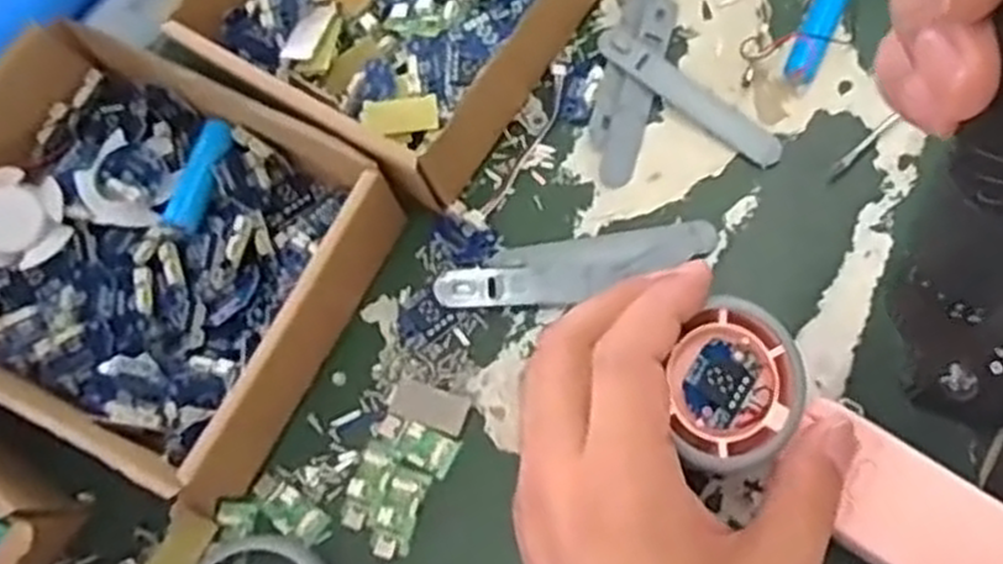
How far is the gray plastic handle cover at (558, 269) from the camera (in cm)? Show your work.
Opposite edges: (433, 292), (715, 249)
Physical size ≈ 12.0 cm
Size in the image = √((715 − 433)² + (292 − 249)²) = 285 px
Focal length ≈ 880 px
Depth = focal length × physical size / size in the image = 880 × 12.0 / 285 = 37.1 cm
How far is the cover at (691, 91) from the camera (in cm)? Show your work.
Opposite edges: (603, 34), (777, 162)
Physical size ≈ 9.7 cm
Size in the image = √((777 − 603)² + (162 − 34)²) = 216 px
Depth = focal length × physical size / size in the image = 880 × 9.7 / 216 = 39.5 cm
